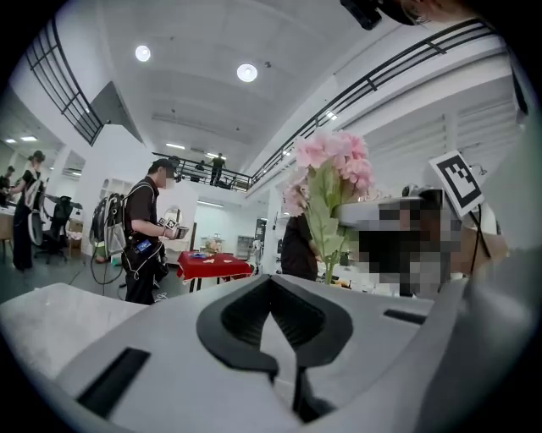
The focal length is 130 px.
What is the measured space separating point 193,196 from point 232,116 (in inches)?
158.75

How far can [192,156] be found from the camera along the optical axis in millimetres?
6642

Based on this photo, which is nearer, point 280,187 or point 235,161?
point 280,187

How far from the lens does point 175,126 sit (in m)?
4.62

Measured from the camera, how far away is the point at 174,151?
6201 mm

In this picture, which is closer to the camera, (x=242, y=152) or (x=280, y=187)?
(x=280, y=187)

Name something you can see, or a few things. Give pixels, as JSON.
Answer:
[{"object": "flowers", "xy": [331, 168]}]

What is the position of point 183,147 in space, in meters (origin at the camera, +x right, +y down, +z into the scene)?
(-4.918, -3.863, 6.021)

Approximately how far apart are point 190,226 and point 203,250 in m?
1.73

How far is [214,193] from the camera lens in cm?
458.8

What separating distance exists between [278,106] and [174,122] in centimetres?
480.7

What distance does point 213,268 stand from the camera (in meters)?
1.19

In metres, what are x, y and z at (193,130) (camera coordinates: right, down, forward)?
(-3.720, -4.152, 5.074)

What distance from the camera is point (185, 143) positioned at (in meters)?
5.76

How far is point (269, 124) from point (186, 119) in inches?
151.33

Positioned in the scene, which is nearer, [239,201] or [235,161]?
[239,201]

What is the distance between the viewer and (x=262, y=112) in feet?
14.05

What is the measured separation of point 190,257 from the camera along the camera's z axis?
50.70 inches
